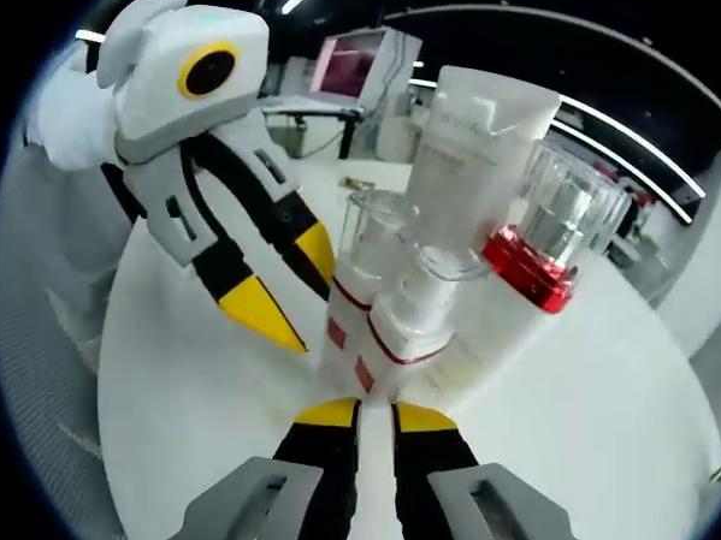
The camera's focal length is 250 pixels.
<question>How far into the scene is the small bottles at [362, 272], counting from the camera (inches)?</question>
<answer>approximately 3.8 in</answer>
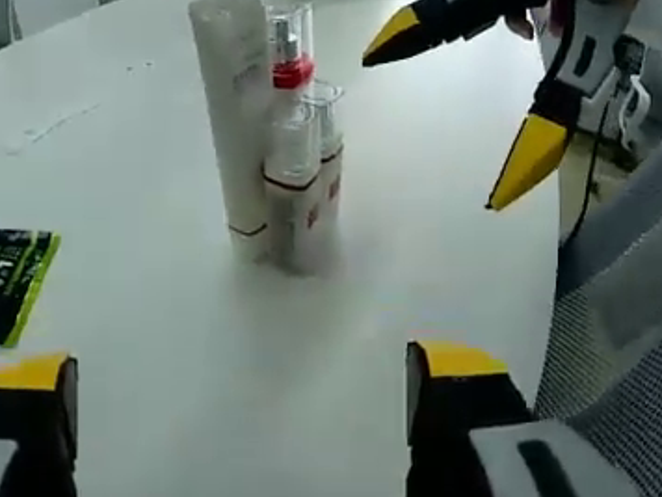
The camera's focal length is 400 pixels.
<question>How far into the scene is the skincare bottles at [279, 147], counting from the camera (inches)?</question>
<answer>approximately 8.1 in</answer>
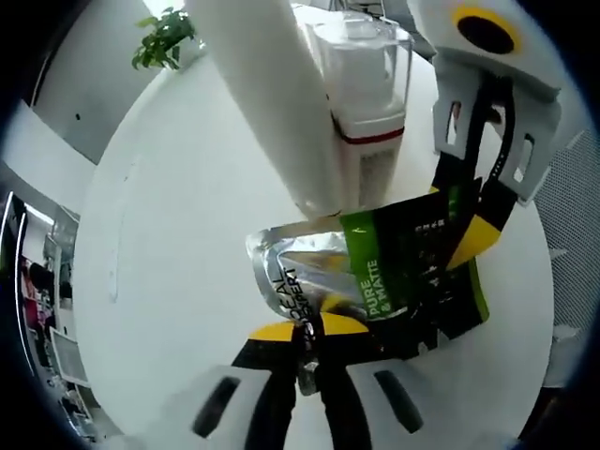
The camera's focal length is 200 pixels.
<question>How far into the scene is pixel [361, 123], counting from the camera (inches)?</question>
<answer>approximately 2.5 in</answer>
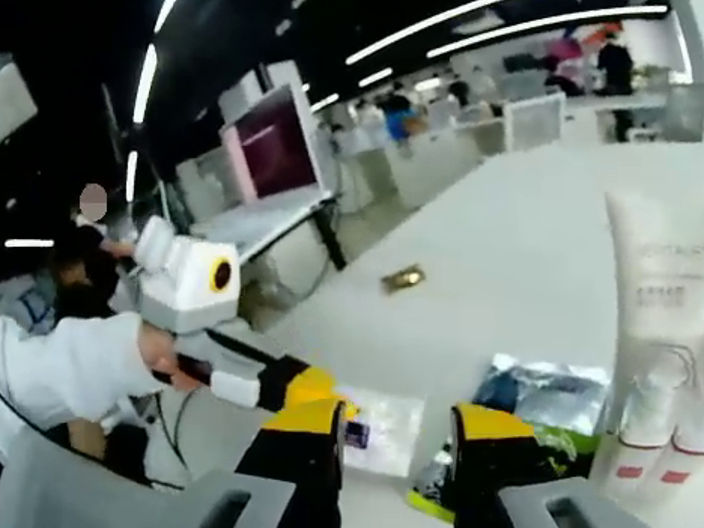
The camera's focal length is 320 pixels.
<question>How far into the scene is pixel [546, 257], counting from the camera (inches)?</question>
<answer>approximately 14.5 in</answer>
